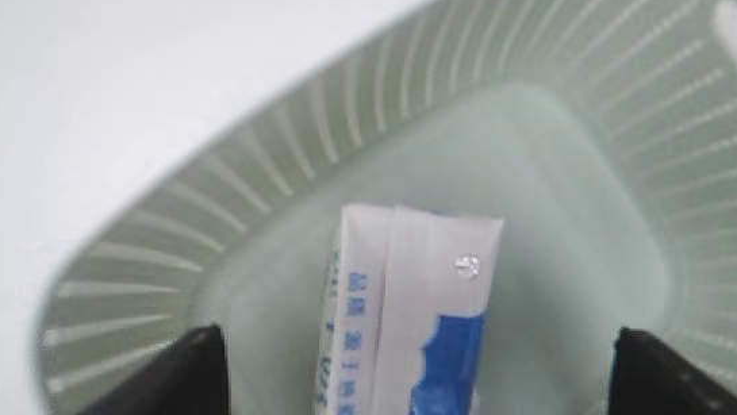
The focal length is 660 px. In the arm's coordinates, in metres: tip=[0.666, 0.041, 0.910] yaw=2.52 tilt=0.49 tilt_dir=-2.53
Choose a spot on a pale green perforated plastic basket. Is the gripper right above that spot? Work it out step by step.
Pale green perforated plastic basket: at (648, 114)
Spot straight below the gripper: (354, 320)
Offset right in the picture ≈ 0.105 m
Offset up in the picture ≈ 0.077 m
Picture right, in the arm's axes = (cos(yaw), sin(yaw)) = (cos(2.52), sin(2.52)) = (-0.813, 0.582)
Picture up, in the arm's axes = (-sin(yaw), cos(yaw)) = (-0.582, -0.813)
Move = offset right × picture right + offset up × picture up = 0.105 × (-0.813, 0.582) + 0.077 × (-0.582, -0.813) = (-0.130, -0.001) m
New position = tip + move = (0.666, 0.041) + (-0.130, -0.001) = (0.536, 0.040) m
Length of the move = √((-0.130)² + (-0.001)²) = 0.130 m
Lined up (within 0.02 m)? 0.130 ≥ 0.02, so no
